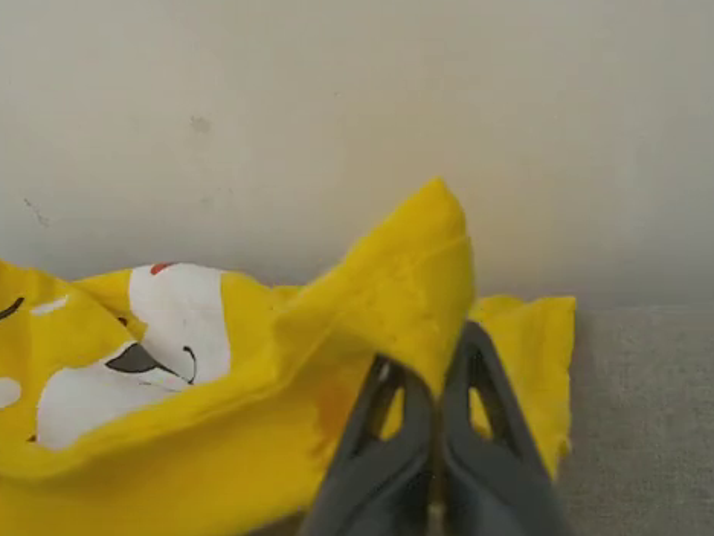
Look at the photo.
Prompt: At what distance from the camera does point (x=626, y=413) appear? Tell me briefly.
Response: The distance between the lens and point (x=626, y=413) is 257 mm.

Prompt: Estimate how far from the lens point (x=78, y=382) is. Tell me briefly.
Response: The z-distance from the camera to point (x=78, y=382) is 298 mm.

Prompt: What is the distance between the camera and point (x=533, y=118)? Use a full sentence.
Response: The distance between the camera and point (x=533, y=118) comes out to 327 mm.

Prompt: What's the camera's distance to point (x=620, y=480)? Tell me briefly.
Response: Point (x=620, y=480) sits 236 mm from the camera.

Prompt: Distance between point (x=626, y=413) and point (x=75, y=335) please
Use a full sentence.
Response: Measured point to point, point (x=626, y=413) and point (x=75, y=335) are 221 mm apart.

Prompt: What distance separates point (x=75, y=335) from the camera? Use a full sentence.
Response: Seen from the camera, point (x=75, y=335) lies at a depth of 325 mm.

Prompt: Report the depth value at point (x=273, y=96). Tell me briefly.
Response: The range from the camera to point (x=273, y=96) is 351 mm.

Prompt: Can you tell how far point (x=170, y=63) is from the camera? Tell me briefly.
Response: Point (x=170, y=63) lies at roughly 350 mm from the camera.

